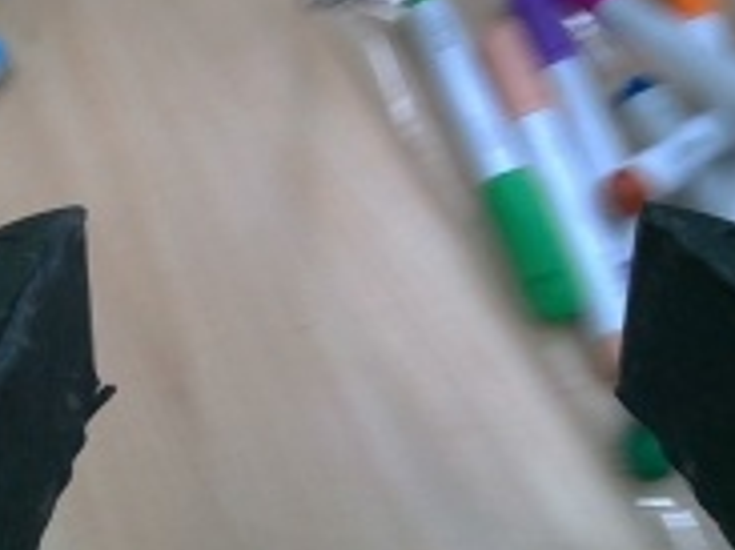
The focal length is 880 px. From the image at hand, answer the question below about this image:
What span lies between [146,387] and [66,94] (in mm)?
107

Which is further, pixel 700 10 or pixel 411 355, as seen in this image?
pixel 700 10

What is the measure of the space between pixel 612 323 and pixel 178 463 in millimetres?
123

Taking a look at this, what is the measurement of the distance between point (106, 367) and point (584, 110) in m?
0.172

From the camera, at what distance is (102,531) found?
20.2 cm

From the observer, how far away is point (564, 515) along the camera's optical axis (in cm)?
22.9

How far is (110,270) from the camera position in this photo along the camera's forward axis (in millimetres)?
239

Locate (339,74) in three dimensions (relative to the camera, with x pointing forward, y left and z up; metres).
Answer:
(0.301, 0.010, 0.070)

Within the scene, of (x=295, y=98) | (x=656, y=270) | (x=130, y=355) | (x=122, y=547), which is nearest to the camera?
(x=656, y=270)

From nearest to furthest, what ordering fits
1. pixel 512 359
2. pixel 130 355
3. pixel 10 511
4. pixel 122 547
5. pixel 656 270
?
pixel 10 511
pixel 656 270
pixel 122 547
pixel 130 355
pixel 512 359

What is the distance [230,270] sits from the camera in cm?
24.7

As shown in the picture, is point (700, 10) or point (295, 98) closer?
point (295, 98)

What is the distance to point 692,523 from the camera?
235 millimetres

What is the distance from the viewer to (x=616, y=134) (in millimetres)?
305

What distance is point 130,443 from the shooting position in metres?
0.214

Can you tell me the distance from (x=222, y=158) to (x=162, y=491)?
0.349 feet

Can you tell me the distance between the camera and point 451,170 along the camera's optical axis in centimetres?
28.5

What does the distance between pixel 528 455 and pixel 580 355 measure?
0.037m

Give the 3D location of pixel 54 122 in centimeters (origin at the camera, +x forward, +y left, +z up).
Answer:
(26.3, 9.9, 4.8)

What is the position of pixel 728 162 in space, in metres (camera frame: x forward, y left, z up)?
(0.286, -0.113, 0.036)

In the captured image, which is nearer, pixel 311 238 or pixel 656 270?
pixel 656 270

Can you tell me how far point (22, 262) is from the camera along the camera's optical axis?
0.266ft

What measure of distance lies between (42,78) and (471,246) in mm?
148
